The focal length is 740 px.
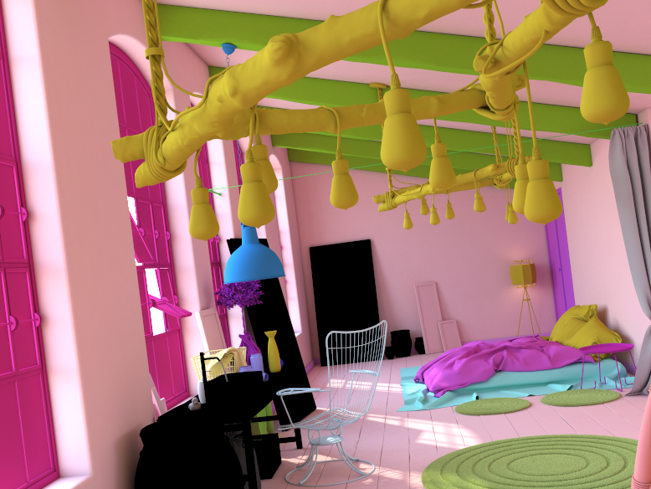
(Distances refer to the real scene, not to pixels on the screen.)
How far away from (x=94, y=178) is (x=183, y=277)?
2.18 meters

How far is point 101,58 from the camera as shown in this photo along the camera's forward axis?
5156 mm

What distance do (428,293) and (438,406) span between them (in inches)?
206

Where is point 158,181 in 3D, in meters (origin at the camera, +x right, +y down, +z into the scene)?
(-0.60, -0.23, 2.67)

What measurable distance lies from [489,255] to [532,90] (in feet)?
21.0

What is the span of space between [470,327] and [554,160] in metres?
4.54

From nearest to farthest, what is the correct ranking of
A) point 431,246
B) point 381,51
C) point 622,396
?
point 381,51 → point 622,396 → point 431,246

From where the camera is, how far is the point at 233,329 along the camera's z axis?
28.0 ft

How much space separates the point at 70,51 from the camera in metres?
4.65

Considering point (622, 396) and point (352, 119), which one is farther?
point (622, 396)

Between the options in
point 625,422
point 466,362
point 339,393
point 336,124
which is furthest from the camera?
point 339,393

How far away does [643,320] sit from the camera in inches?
331

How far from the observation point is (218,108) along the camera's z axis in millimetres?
2021

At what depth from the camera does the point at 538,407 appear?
7782mm

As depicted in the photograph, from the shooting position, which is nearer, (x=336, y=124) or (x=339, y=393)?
(x=336, y=124)

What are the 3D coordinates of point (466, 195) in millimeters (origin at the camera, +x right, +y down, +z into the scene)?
(2578, -891, 13636)

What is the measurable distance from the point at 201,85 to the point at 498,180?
324cm

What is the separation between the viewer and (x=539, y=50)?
19.6ft

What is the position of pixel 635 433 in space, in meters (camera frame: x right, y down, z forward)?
(2.64, 1.61, 6.28)

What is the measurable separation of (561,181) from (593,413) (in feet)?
17.4

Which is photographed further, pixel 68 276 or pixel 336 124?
pixel 68 276

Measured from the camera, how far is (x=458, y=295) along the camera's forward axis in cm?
1361

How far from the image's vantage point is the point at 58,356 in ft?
13.7
